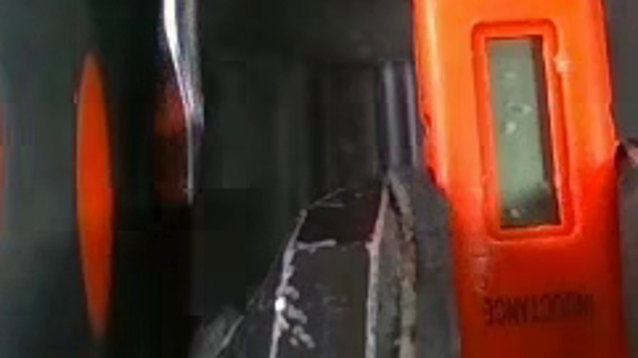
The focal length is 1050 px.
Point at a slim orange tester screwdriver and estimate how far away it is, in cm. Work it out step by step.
Position in the image: (512, 54)
Edges: (422, 92), (606, 73)
Apparent span = sqrt((606 - 422)^2 + (92 - 73)^2) = 185 px
Real span ≈ 1.7 cm
Distance = focal length * real span / apparent span = 1050 * 1.7 / 185 = 9.6 cm
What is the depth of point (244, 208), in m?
0.122
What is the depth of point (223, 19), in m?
0.136
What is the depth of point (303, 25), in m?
0.138
